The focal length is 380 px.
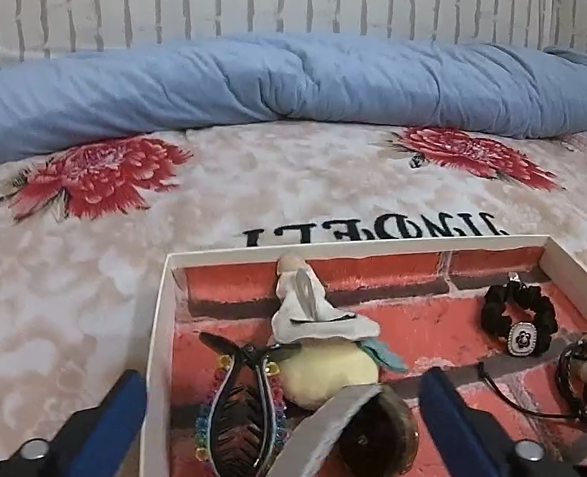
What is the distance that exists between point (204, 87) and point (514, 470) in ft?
2.014

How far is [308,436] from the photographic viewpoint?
0.354ft

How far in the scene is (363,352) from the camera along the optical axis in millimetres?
175

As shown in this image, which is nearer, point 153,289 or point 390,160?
point 153,289

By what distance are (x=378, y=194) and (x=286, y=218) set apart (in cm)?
11.1

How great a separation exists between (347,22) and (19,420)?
1112 mm

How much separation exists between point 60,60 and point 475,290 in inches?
31.71

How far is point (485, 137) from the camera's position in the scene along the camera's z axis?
2.216 feet

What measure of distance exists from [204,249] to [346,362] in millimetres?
176

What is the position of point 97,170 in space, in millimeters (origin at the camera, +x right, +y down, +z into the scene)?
(-254, -93, 439)

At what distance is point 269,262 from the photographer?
9.91 inches

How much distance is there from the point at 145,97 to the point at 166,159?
0.482 feet

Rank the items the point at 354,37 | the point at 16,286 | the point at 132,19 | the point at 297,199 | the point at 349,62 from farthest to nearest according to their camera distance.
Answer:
the point at 132,19 > the point at 354,37 > the point at 349,62 > the point at 297,199 > the point at 16,286

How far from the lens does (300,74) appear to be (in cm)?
59.8

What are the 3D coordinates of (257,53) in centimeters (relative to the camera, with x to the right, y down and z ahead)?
(-6.0, -32.6, 60.1)

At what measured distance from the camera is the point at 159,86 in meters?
0.547

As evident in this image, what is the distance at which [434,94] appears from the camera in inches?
25.02

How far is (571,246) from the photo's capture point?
0.336m

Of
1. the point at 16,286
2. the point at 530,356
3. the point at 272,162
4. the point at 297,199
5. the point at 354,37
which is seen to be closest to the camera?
the point at 530,356

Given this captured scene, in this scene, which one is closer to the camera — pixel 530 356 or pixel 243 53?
pixel 530 356

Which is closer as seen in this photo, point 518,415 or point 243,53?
point 518,415

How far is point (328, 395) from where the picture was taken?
0.523 feet

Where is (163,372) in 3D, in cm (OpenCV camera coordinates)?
(-6.7, 6.9, 17.8)
